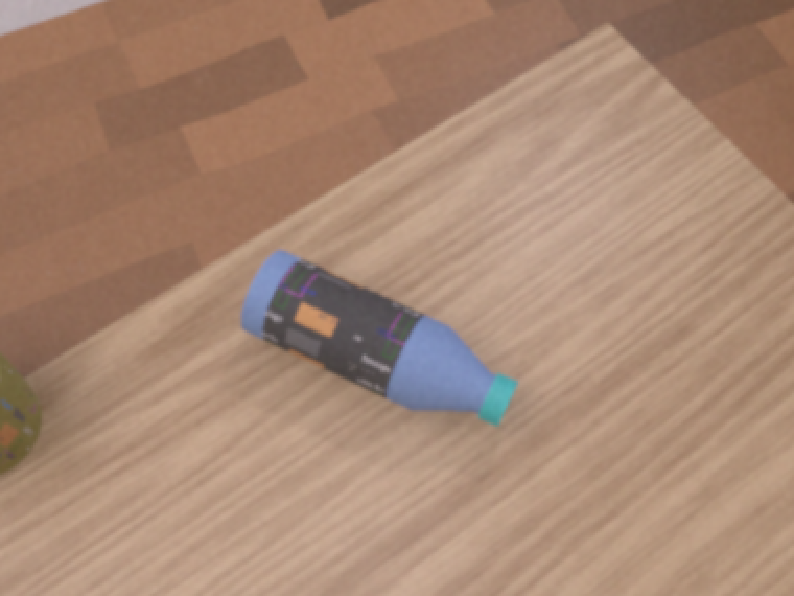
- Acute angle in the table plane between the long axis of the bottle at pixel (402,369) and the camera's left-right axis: 26 degrees
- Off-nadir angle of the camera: 25 degrees
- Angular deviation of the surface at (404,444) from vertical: 90 degrees
